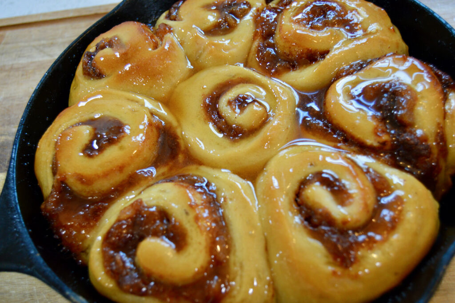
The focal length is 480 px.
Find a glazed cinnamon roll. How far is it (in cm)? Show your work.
Position in the image: (184, 243)
Opposite edges: (89, 257), (261, 233)
Size in pixels = √((261 - 89)² + (257 - 233)²) = 174 px
Real size ≈ 8.1 cm
Distance from the camera = focal length · real size / size in pixels = 480 · 8.1 / 174 = 22.3 cm
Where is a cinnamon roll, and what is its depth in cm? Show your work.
Position in the image: (101, 158)
Opposite edges: (46, 216), (154, 101)
Size in pixels = √((154 - 46)² + (216 - 101)²) = 158 px
Real size ≈ 8.2 cm
Distance from the camera = focal length · real size / size in pixels = 480 · 8.2 / 158 = 24.9 cm
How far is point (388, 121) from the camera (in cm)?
24.7
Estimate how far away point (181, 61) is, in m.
0.287
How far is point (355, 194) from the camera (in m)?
0.220
